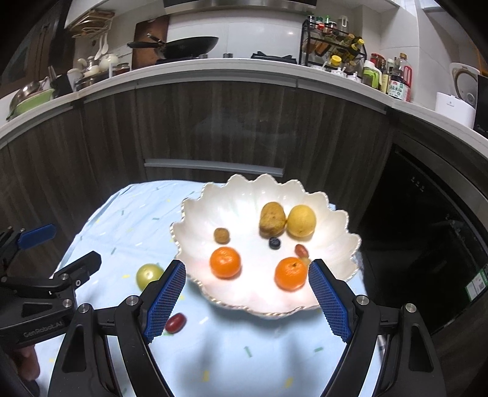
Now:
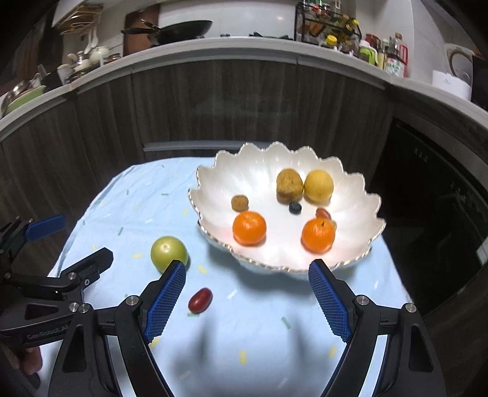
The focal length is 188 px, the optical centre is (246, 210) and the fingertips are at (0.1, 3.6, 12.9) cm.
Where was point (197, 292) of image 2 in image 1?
[173, 316]
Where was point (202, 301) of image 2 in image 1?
[176, 324]
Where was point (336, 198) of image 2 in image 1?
[318, 235]
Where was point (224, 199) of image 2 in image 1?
[206, 230]
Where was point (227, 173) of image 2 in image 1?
[213, 205]
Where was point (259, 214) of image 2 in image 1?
[234, 250]
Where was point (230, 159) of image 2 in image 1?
[217, 190]
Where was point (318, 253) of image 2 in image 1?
[288, 291]
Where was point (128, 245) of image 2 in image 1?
[119, 265]
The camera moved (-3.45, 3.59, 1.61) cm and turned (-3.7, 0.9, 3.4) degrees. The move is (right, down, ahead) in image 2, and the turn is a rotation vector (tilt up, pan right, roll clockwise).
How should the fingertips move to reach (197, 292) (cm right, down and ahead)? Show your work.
In image 1: (173, 316)
Lens distortion: too large to triangulate
Depth by eye ≈ 19.0 cm
Right of the camera ≈ -5.5 cm
Down from the camera ≈ 9.1 cm
From the fingertips = (right, down, depth) - fingertips = (-5.5, 9.1, 19.0) - (0.1, 3.6, 12.9) = (-5.6, 5.5, 6.1) cm
Between the fingers? no
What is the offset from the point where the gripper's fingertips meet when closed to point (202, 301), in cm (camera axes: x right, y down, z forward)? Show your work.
In image 1: (176, 324)
Lens distortion: too large to triangulate
Depth by eye ≈ 18.2 cm
Right of the camera ≈ -4.8 cm
Down from the camera ≈ 9.8 cm
From the fingertips = (right, down, depth) - fingertips = (-4.8, 9.8, 18.2) - (0.1, 3.6, 12.9) = (-4.9, 6.2, 5.3) cm
Between the fingers? no
